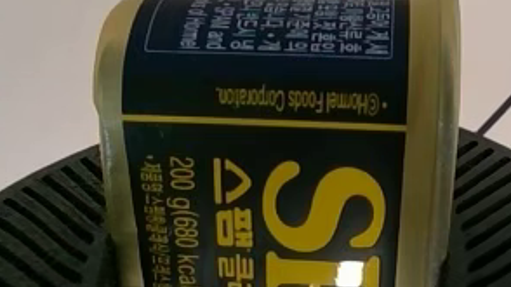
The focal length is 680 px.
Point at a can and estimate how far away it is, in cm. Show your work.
Location: (272, 251)
Edges: (129, 260), (440, 260)
Size in pixels = 440 − 129 = 311 px
Actual size ≈ 4.5 cm
Depth = focal length × actual size / size in pixels = 680 × 4.5 / 311 = 9.8 cm
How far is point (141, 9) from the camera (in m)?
0.095
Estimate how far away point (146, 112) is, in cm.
9.1
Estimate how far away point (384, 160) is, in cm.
9.1
